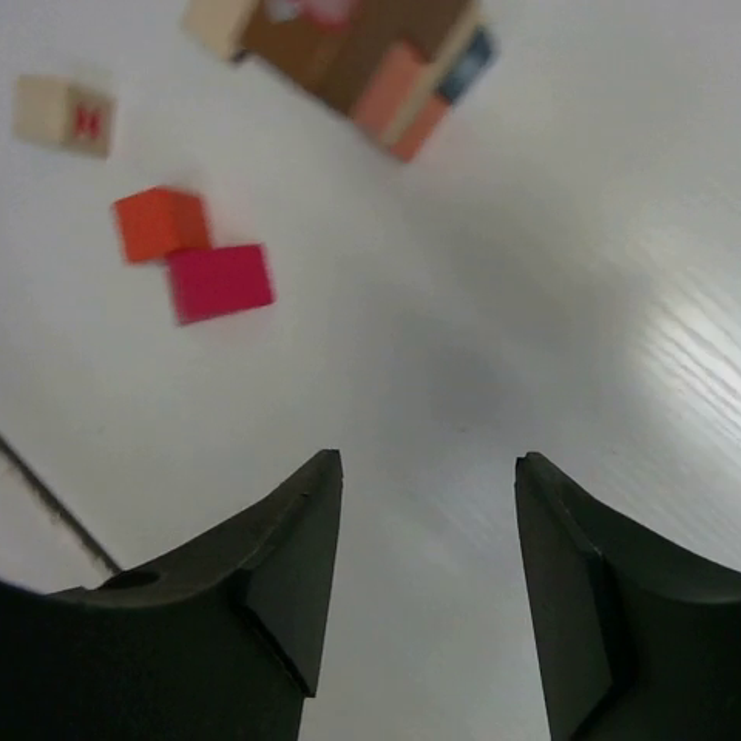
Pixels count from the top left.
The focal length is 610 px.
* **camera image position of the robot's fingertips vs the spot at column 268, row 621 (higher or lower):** higher
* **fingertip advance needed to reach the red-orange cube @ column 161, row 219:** 0.152 m
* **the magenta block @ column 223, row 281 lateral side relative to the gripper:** left
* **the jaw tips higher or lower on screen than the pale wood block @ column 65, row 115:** lower
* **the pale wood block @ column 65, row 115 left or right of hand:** left
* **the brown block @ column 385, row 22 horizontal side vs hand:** left
